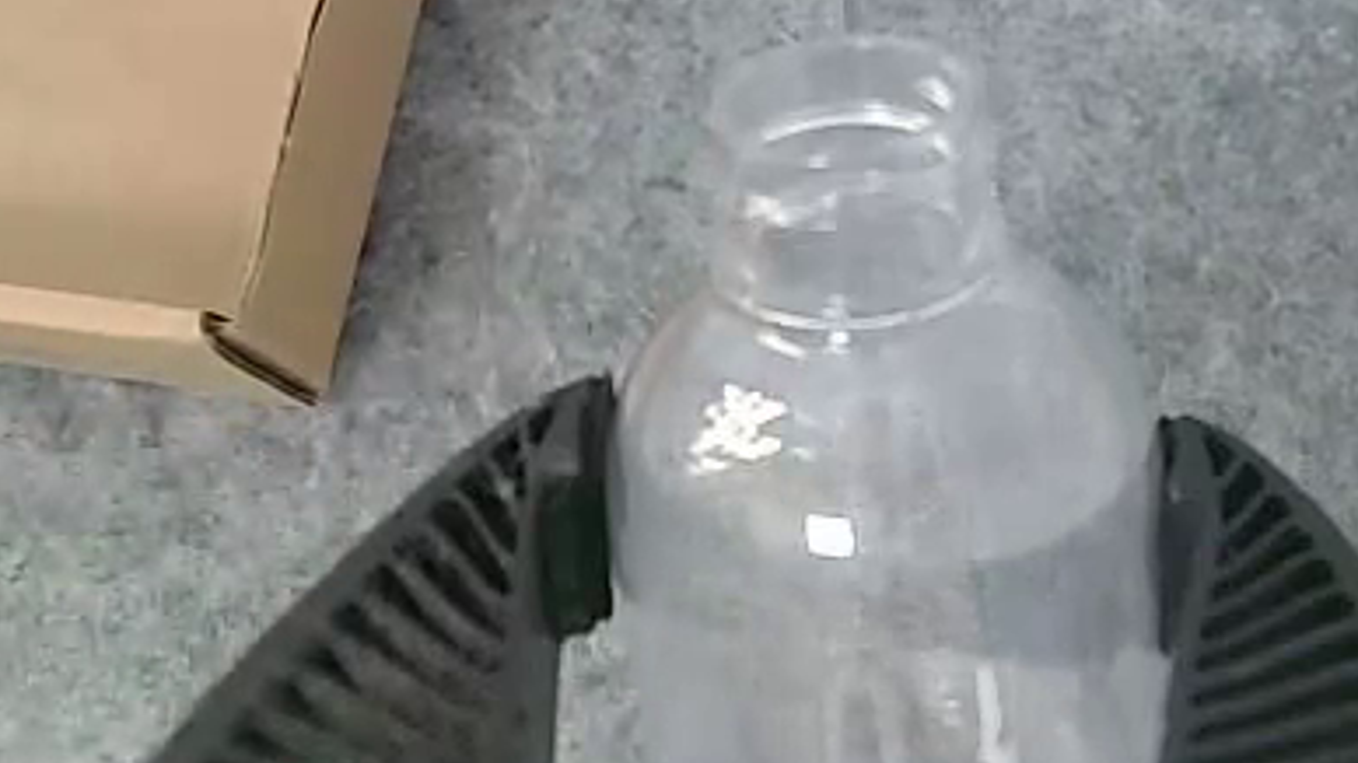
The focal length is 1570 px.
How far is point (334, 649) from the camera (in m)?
0.10
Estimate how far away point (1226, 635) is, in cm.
10.8
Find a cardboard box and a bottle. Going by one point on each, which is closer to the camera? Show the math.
Cardboard box: pixel (54, 117), depth ≈ 27.6 cm
Bottle: pixel (887, 495), depth ≈ 13.4 cm
Compare the depths: 13.4 < 27.6
Answer: bottle
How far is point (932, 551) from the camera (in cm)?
13.3
